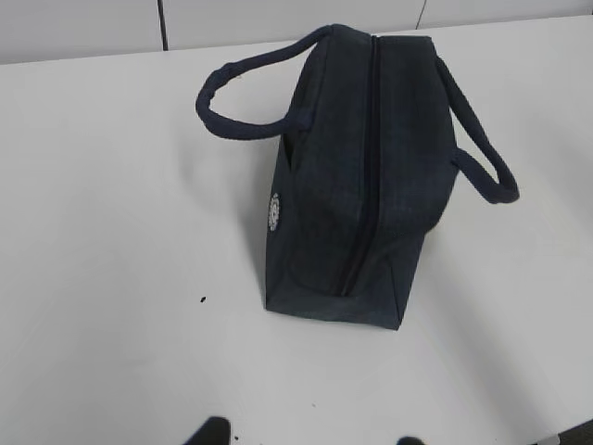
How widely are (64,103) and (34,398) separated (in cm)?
28.8

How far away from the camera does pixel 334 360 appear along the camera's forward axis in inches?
14.30

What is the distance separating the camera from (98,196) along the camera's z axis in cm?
43.5

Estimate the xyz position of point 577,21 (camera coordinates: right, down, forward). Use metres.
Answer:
(0.375, -0.253, 0.616)

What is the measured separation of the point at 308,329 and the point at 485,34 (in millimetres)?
449

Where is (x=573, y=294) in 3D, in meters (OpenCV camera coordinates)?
(0.245, 0.075, 0.410)

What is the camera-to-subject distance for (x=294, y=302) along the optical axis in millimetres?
357

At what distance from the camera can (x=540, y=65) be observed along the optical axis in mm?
563

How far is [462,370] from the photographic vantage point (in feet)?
1.205

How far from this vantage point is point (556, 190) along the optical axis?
18.36 inches

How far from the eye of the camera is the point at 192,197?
0.433m

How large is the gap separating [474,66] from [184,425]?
0.494m

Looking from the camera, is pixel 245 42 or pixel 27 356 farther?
pixel 245 42

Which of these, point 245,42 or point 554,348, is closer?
point 554,348

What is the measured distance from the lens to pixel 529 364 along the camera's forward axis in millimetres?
374

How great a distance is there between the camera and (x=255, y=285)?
0.393 m

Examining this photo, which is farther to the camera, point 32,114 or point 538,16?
point 538,16

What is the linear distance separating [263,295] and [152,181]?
0.521 ft

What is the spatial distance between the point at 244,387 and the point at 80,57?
0.429 meters

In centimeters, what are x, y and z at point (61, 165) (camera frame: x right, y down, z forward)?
(-23.1, -4.3, 44.7)

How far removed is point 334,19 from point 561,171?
1.092ft
